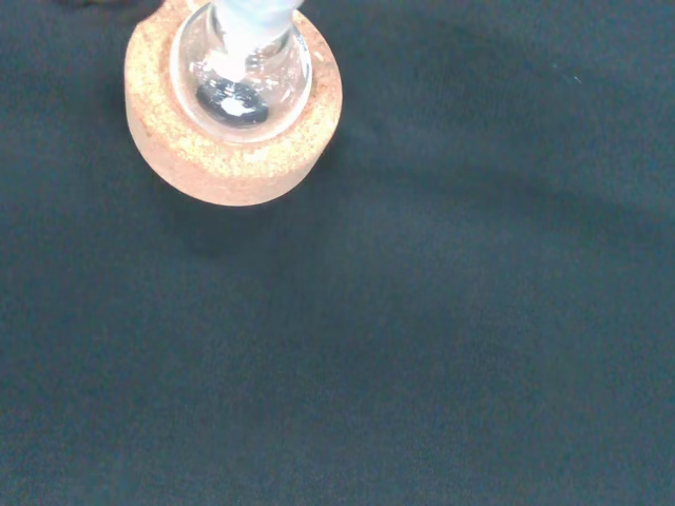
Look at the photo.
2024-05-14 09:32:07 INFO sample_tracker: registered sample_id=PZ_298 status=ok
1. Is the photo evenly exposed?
No, the top left is very bright and washed out, while the rest is dark.
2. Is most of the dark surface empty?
Yes, most of the dark surface has nothing on it.
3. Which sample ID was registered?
PZ_298
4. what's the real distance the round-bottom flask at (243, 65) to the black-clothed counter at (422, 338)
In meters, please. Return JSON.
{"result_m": 0.126}
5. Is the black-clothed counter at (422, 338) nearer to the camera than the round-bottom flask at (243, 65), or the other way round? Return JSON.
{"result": "round-bottom flask"}
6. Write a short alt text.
A clear glass vessel sits in a cork ring on a dark surface, near the top left of the view.
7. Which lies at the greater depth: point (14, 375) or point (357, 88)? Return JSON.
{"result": "point (357, 88)"}
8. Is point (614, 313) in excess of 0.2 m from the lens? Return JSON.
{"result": true}
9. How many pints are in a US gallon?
There are 8 US pints in a US gallon.
